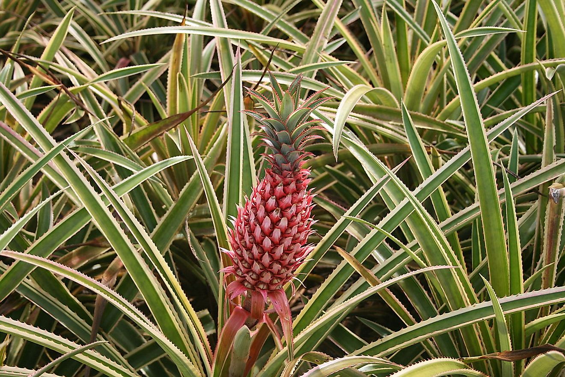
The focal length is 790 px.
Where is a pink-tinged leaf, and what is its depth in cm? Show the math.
Position in the image: (283, 317)
Edge pixels: (277, 290), (291, 359)
Size in the image = sqrt((291 - 277)**2 + (359 - 290)**2) = 70 px
Real size ~ 8.9 cm
Depth = focal length * real size / size in the image = 790 * 8.9 / 70 = 100.4 cm
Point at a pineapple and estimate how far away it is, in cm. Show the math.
Position in the image: (275, 206)
Edge pixels: (259, 319), (300, 75)
Size in the image = sqrt((300 - 259)**2 + (319 - 75)**2) = 247 px
Real size ~ 29.8 cm
Depth = focal length * real size / size in the image = 790 * 29.8 / 247 = 95.3 cm
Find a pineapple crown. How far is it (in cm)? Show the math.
Position in the image: (286, 124)
Edge pixels: (286, 170), (298, 75)
Size in the image = sqrt((298 - 286)**2 + (170 - 75)**2) = 96 px
Real size ~ 11.3 cm
Depth = focal length * real size / size in the image = 790 * 11.3 / 96 = 93.0 cm
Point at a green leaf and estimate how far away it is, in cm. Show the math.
Position in the image: (485, 31)
Edge pixels: (455, 34), (522, 30)
Size in the image = sqrt((522 - 455)**2 + (34 - 30)**2) = 67 px
Real size ~ 11.9 cm
Depth = focal length * real size / size in the image = 790 * 11.9 / 67 = 140.3 cm
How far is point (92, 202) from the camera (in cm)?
105.9
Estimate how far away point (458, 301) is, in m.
1.141
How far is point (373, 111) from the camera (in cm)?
151.4
